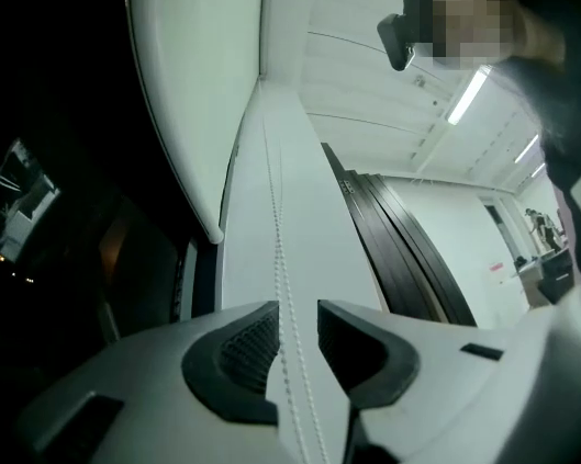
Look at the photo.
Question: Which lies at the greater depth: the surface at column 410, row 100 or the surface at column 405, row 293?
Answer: the surface at column 410, row 100

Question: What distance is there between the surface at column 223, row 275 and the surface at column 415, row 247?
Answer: about 61.8 cm

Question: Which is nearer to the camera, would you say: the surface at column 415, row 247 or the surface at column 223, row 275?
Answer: the surface at column 223, row 275

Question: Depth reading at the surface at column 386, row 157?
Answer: about 201.8 cm

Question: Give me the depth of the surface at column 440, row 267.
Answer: about 48.1 cm

